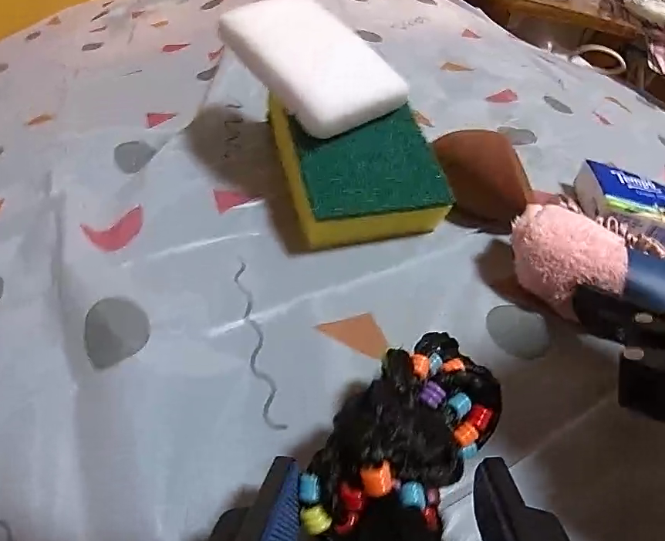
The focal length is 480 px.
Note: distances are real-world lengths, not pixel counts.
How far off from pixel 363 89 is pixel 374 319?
0.366 feet

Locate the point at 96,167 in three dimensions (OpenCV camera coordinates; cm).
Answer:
(-14.3, -6.6, 25.9)

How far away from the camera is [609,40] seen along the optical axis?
98.0 centimetres

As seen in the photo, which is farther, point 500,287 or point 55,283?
point 500,287

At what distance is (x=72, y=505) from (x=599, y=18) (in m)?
1.254

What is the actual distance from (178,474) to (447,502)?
87mm

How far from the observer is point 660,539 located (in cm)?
12.0

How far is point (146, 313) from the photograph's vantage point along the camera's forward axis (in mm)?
171

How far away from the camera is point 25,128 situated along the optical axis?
0.313m

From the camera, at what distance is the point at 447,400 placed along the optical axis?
0.134m

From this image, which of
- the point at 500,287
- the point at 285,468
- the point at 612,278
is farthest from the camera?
the point at 500,287

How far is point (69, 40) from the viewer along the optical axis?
1.808 feet

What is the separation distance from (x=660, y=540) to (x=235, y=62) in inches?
16.04

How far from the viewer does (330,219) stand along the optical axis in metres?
0.207

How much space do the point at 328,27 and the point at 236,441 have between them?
8.13 inches

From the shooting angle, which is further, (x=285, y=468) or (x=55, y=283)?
(x=55, y=283)

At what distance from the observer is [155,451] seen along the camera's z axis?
0.138 metres

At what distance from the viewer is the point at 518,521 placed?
77mm

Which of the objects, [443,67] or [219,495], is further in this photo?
[443,67]

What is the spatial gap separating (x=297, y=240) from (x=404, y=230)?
5.2 centimetres

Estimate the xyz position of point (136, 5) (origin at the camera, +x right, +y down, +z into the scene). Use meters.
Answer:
(-0.314, -0.422, 0.616)

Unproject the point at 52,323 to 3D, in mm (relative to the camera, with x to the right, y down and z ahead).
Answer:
(-119, 18, 175)

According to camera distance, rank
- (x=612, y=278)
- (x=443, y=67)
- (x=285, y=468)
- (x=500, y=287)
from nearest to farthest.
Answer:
(x=285, y=468) → (x=612, y=278) → (x=500, y=287) → (x=443, y=67)
